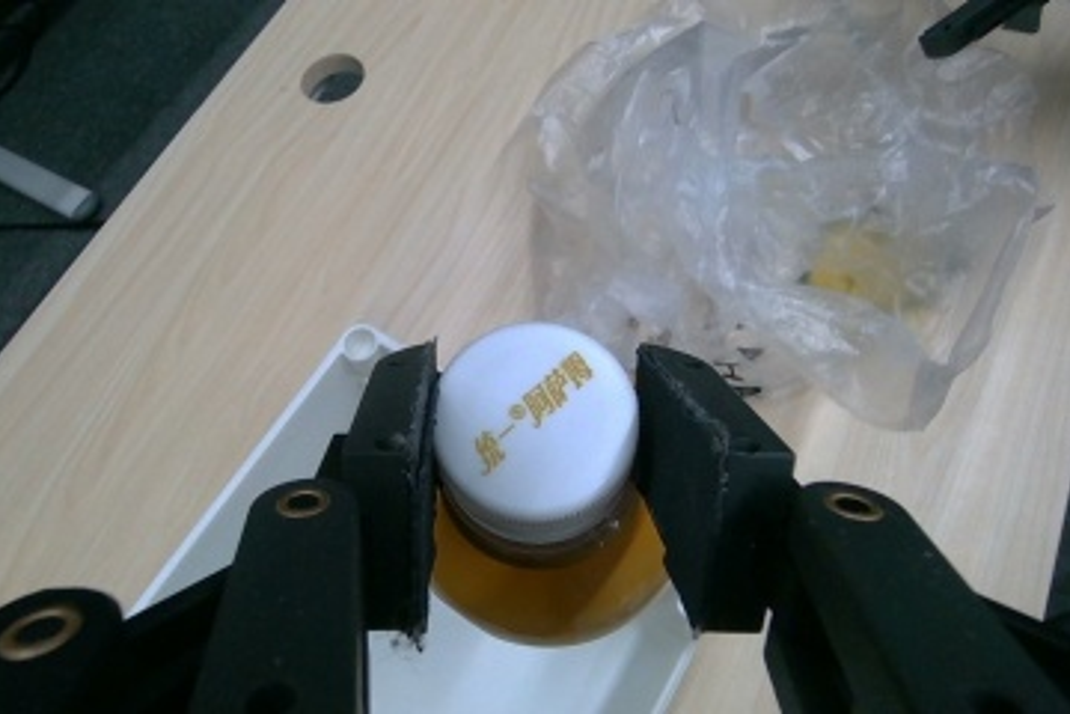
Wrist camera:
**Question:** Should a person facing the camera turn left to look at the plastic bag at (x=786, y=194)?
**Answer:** yes

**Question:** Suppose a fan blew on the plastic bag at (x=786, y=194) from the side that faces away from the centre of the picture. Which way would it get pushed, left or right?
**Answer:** left

